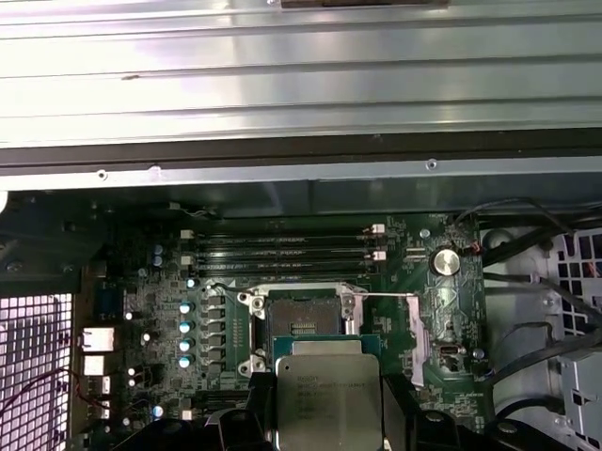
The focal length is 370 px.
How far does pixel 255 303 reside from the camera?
291 millimetres

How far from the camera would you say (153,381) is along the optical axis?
0.951 feet

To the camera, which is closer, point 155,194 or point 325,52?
point 155,194

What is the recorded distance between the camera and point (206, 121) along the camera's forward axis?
0.344 meters

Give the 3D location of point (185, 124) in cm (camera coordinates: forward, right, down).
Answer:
(34.4, -10.5, -9.9)

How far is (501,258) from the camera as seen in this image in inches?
11.92

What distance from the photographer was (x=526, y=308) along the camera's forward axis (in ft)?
0.990

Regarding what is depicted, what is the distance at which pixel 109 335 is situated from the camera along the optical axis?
0.880 feet

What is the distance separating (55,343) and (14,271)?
0.075m

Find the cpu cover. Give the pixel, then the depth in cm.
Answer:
(419, 331), 23.7 cm

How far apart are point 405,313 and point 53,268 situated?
0.246 m

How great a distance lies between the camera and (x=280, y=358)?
153 mm

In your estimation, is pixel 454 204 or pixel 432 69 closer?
pixel 454 204

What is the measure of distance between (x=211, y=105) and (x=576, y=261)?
328 mm

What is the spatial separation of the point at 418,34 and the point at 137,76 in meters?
0.266

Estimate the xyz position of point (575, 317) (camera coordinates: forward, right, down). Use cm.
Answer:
(27.8, 20.8, 6.5)

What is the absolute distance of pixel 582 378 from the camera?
20.4cm
